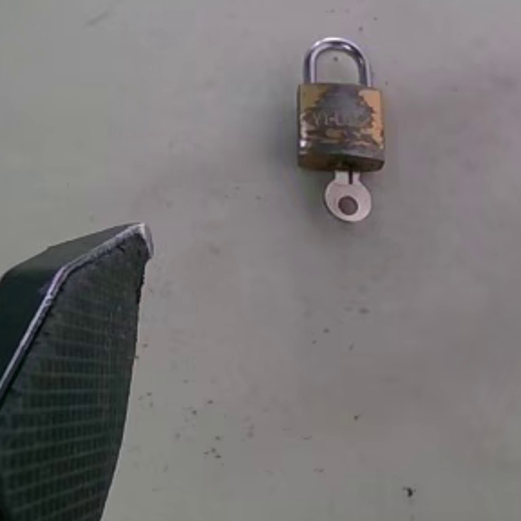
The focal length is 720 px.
Let's figure out how wide the padlock is. (Unit: m) Digits only.
0.024
What's the depth to the padlock (m)? Digits only.
0.199
